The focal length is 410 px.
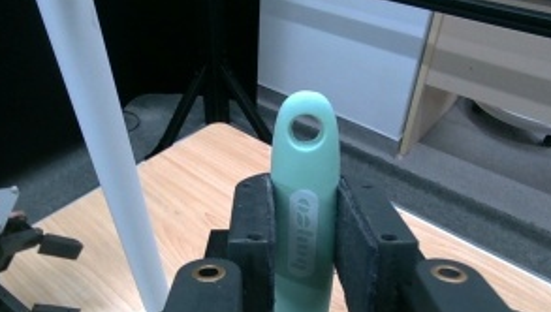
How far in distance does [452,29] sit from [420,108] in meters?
0.319

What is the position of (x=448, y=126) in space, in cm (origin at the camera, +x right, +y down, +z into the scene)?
(78.0, -12.8, 186.4)

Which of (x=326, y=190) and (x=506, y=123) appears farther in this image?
(x=506, y=123)

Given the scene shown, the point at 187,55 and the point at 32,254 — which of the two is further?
the point at 187,55

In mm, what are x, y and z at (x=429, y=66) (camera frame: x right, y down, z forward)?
(542, -311, 1466)

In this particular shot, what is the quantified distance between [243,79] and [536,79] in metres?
1.080

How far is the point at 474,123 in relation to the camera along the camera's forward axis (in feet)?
6.214

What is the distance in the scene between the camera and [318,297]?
0.386 feet

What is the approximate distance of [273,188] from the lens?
0.105 metres

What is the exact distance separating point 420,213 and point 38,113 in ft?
4.721

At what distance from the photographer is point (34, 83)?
4.700 feet

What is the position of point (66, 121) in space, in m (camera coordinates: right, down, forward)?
(-0.821, -0.135, 1.595)

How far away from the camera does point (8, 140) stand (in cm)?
143.8

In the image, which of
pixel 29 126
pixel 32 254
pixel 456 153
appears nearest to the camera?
pixel 32 254

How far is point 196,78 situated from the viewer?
1670 mm

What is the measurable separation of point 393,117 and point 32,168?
142.1cm

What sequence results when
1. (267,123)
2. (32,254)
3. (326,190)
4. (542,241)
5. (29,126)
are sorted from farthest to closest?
(267,123) → (29,126) → (542,241) → (32,254) → (326,190)

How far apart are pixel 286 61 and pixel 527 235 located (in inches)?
45.26

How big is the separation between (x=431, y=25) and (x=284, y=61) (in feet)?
2.167

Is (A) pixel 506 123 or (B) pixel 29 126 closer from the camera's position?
(B) pixel 29 126

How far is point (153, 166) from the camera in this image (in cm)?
64.0

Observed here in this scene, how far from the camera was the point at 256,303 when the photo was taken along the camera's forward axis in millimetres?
77

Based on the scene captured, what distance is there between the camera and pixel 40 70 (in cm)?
143.1
